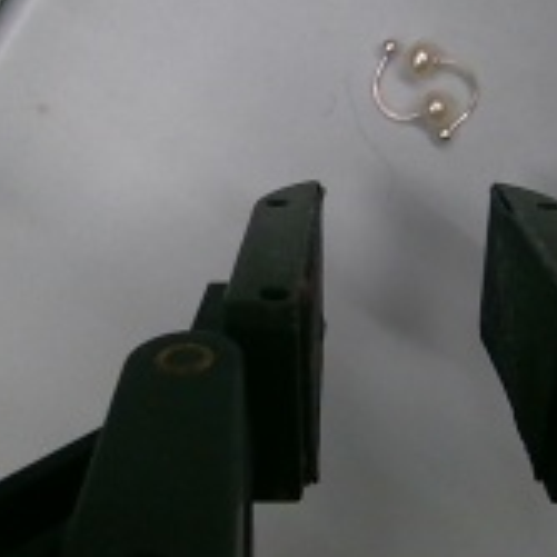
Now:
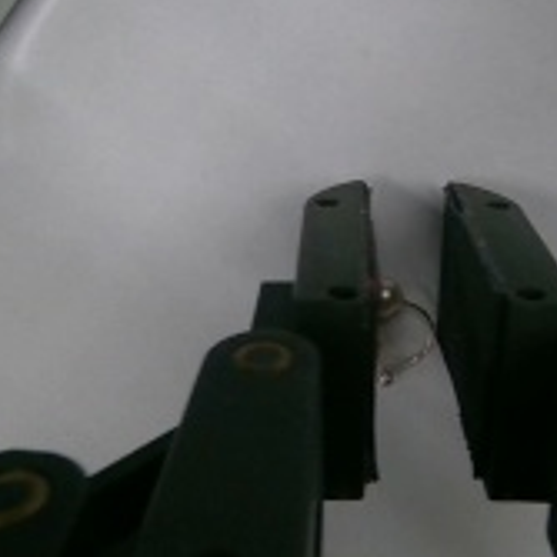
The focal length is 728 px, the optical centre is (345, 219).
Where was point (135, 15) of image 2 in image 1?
out of view
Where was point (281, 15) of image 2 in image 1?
out of view
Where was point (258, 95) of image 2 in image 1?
out of view
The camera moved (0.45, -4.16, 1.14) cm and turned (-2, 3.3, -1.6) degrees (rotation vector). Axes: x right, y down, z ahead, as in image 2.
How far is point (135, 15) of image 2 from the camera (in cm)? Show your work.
Same point in image 1: out of view, so can't triangulate
Depth by eye ≈ 10.4 cm
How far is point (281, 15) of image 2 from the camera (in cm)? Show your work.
Same point in image 1: out of view, so can't triangulate
Depth by eye ≈ 10.4 cm
